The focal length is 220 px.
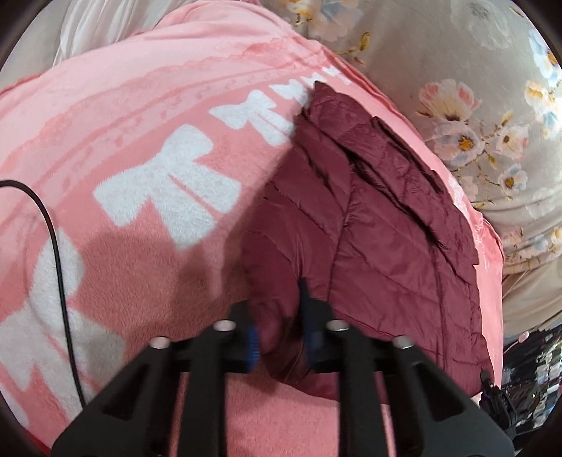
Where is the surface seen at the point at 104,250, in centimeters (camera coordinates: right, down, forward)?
(-11.1, 1.5, 10.1)

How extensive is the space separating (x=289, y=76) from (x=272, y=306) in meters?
0.438

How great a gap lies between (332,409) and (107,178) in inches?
10.15

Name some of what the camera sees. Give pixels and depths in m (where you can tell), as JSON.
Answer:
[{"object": "black cable", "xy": [60, 274]}, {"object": "grey floral bedsheet", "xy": [474, 105]}, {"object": "pink fleece blanket", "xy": [123, 116], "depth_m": 0.156}, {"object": "maroon quilted puffer jacket", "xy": [379, 225], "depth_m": 0.218}]

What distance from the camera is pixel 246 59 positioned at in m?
0.334

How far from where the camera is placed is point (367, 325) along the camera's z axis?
0.143 m

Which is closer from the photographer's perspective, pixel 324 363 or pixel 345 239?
pixel 324 363

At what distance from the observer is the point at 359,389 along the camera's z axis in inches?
1.76

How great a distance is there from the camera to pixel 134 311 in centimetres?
9.7

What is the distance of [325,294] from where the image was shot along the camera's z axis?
0.464ft

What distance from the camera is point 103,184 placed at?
0.387 feet

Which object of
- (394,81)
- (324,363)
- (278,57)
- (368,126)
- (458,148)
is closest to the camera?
(324,363)

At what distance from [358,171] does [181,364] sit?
265 mm

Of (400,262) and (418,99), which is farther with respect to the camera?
(418,99)

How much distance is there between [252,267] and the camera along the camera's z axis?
0.122 m

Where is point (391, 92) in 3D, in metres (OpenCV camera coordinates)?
(0.345, -0.423, 0.516)

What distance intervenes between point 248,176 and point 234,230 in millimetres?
58

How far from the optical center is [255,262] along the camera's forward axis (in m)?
0.124
